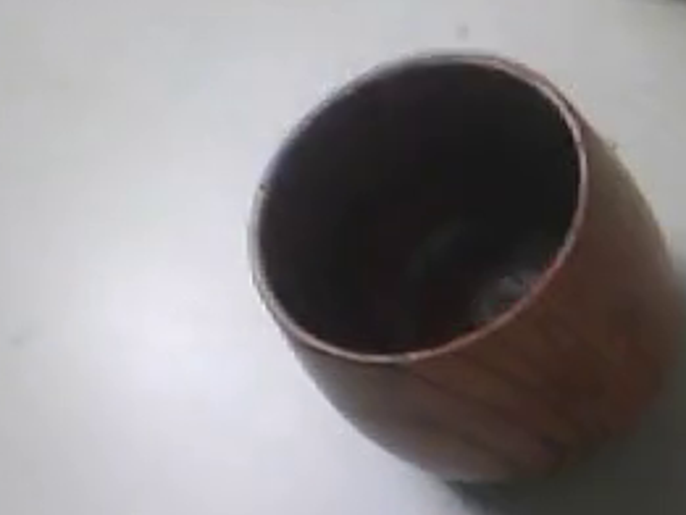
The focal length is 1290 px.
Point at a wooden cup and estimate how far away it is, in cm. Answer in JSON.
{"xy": [463, 266], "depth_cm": 29.6}
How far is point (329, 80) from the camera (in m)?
0.36
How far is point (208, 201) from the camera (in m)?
0.37
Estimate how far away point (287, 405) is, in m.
0.32
